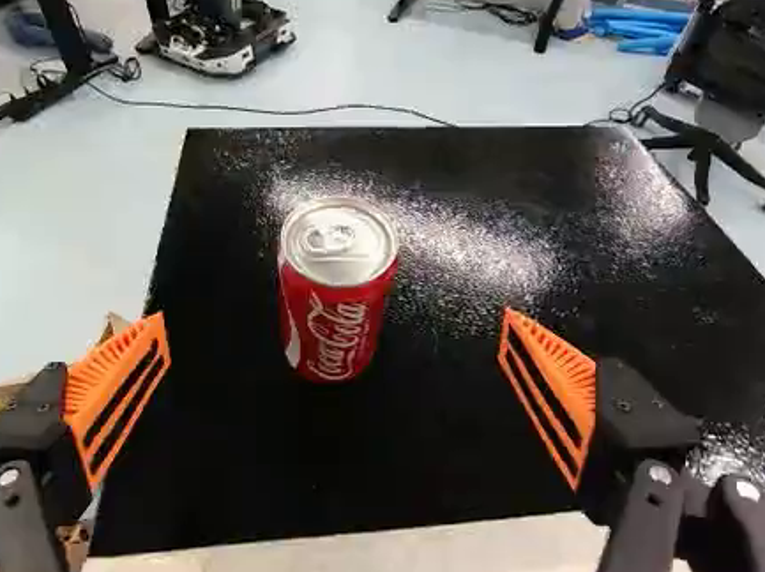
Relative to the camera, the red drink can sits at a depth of 19.6 centimeters.
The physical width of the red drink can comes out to 5.3 centimeters.
